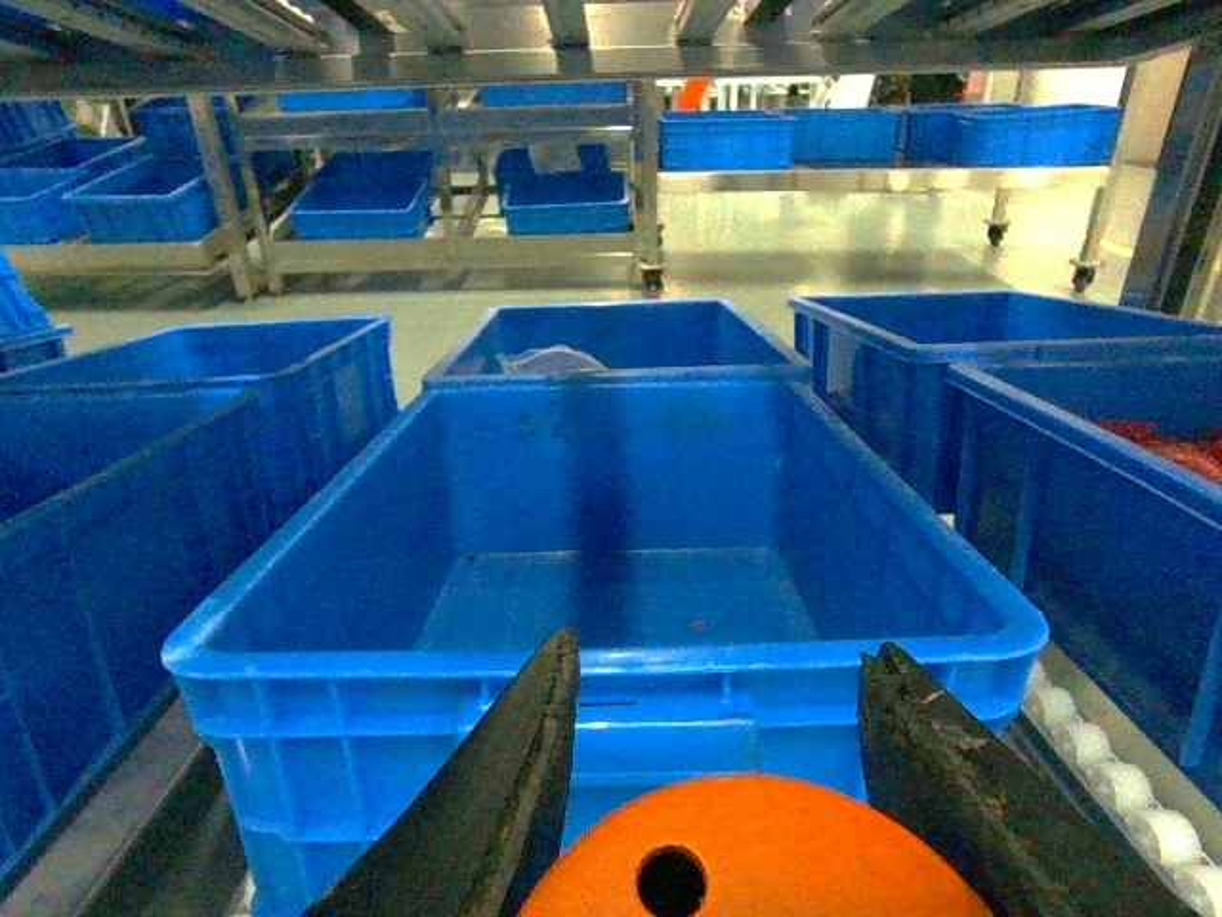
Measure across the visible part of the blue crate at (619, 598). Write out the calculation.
True span ≈ 33.2 cm
Edge pixels: (181, 689), (948, 530)
Span in the image = sqrt((948 - 181)^2 + (689 - 530)^2) = 783 px
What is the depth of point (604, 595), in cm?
64.6
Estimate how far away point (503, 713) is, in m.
0.084
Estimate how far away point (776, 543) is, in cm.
70.3
